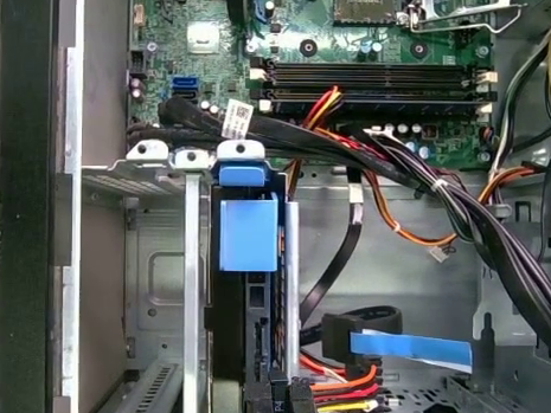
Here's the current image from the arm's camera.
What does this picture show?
It shows the inside of a computer case from above, with a green circuit board, bundled cables, metal framing and blue plastic parts.
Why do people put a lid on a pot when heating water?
A lid keeps the heat in, so the water boils sooner.
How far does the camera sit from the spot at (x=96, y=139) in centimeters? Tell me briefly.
Roughly 24.9 cm.
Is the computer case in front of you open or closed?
It is open, with its insides showing.
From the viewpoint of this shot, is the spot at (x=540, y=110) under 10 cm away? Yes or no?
no
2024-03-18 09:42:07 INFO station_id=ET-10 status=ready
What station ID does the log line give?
ET-10
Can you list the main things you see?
Circuit board, cables, metal frame, blue plastic parts
